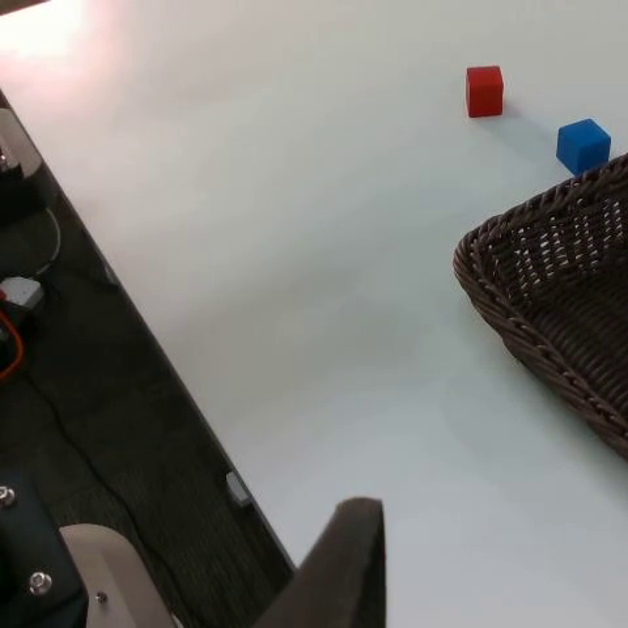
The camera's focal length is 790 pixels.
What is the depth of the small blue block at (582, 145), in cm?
61.8
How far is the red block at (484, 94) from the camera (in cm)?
62.5
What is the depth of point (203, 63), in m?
0.751
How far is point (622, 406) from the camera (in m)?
0.460
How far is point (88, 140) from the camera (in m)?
0.672
